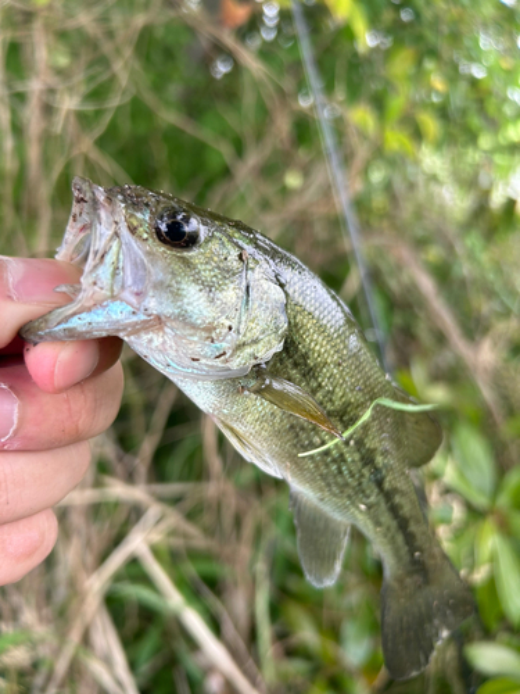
(1) What is the Euclidean distance between the leaf located at <368, 415> and the spot at <49, 414>? Round it.
Solution: 8 centimeters
(2) what is distance of the spot at <341, 390> to the camera
Round it.
Solution: 15 centimeters
(3) The spot at <106, 301> vs the leaf located at <368, 415>, which is nearer the lens?
Solution: the spot at <106, 301>
(4) I'd like the distance from the camera to the spot at <393, 579>. Round it.
Solution: 17 centimeters
(5) What's the distance from my viewpoint to the spot at <49, 414>? Round it.
Solution: 14 centimeters
(6) Q: distance between the spot at <393, 579> and the spot at <341, 390>? Round it.
Solution: 6 centimeters
